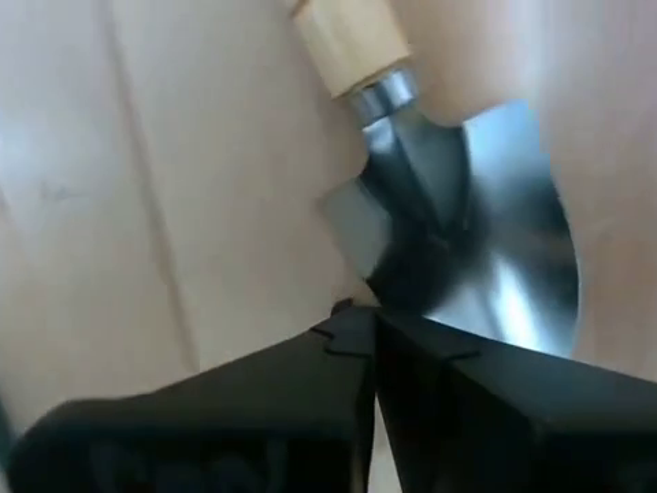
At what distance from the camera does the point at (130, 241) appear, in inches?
4.1
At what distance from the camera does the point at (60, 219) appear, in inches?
4.2
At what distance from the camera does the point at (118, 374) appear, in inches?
4.6
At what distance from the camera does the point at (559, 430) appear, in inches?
1.6
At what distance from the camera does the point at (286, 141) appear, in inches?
3.7
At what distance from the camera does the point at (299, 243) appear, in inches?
3.9
